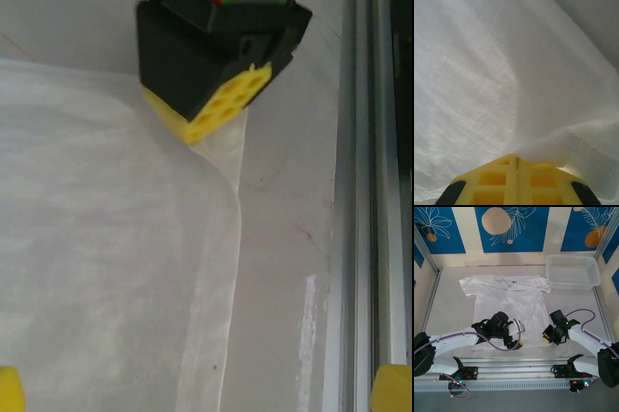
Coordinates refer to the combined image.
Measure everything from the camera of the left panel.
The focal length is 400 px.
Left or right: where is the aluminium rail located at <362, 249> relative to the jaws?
Should be right.
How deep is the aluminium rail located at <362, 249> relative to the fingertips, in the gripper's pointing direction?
Approximately 0.138 m.
